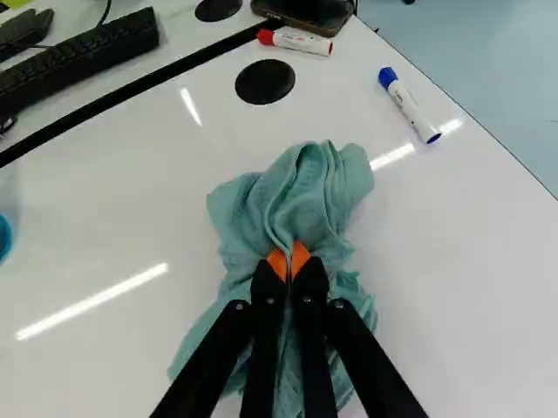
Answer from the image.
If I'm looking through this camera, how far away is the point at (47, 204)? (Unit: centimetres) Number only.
27.2

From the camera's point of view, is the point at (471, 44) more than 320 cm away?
No

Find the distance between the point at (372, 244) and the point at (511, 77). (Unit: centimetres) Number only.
183.4

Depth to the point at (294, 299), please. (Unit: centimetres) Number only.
12.3

